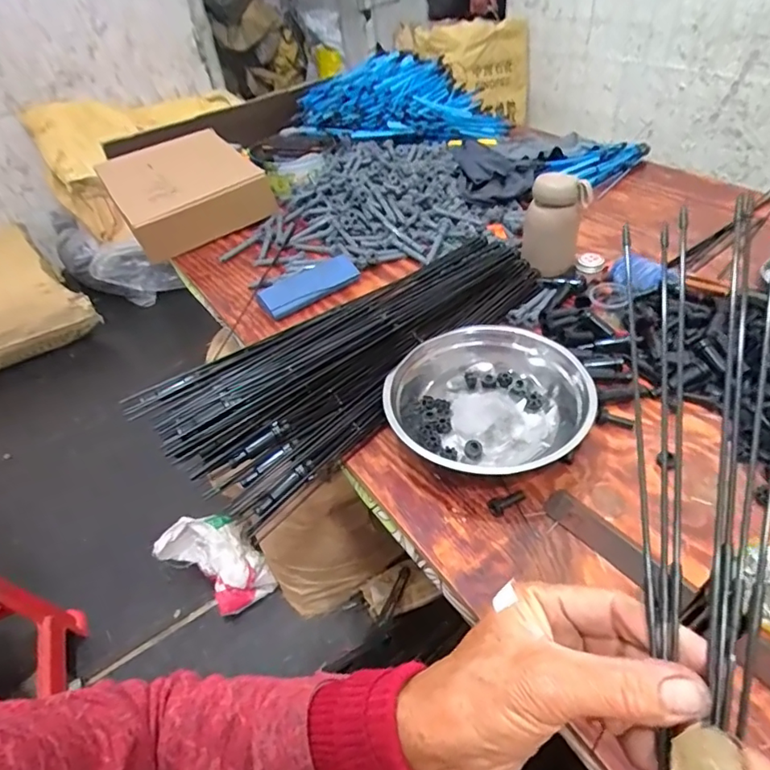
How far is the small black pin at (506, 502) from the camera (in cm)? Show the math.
Edges: (491, 513), (522, 490)
Physical size ≈ 3.8 cm
Size in pixels = √((522 - 491)² + (513 - 490)²) = 39 px
Focal length ≈ 520 px
Depth = focal length × physical size / size in pixels = 520 × 3.8 / 39 = 50.7 cm
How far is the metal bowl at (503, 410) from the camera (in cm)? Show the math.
Edges: (383, 400), (598, 400)
Physical size ≈ 24.1 cm
Size in pixels = 598 - 383 = 215 px
Depth = focal length × physical size / size in pixels = 520 × 24.1 / 215 = 58.3 cm
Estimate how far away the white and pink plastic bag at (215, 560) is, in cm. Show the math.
Edges: (175, 522), (262, 599)
Physical size ≈ 27.8 cm
Size in pixels = √((262 - 175)² + (599 - 522)²) = 116 px
Depth = focal length × physical size / size in pixels = 520 × 27.8 / 116 = 124.6 cm
